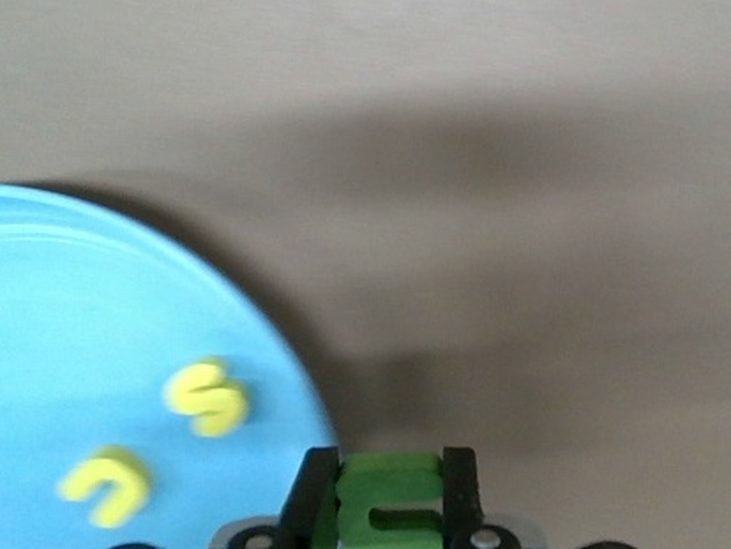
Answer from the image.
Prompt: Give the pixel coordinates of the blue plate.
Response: x=4, y=329

